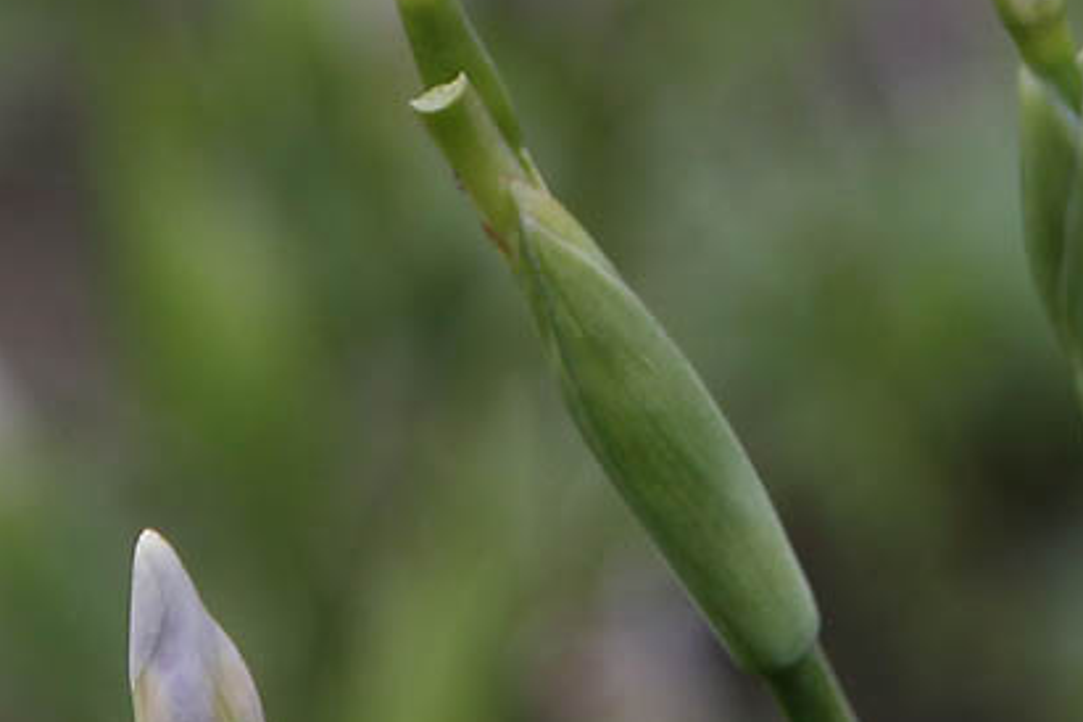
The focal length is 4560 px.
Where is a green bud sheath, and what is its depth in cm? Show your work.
Position in the image: (665, 438)
Endpoints: (517, 185), (797, 660)
Apparent span = √((797 - 517)² + (660 - 185)²) = 551 px
Actual span ≈ 2.0 cm
Distance from the camera = focal length · actual span / apparent span = 4560 · 2.0 / 551 = 16.6 cm
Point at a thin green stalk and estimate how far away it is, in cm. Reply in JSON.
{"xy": [791, 681], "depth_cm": 16.5}
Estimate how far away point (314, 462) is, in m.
0.309
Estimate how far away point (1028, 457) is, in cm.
36.5
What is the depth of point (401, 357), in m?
0.322
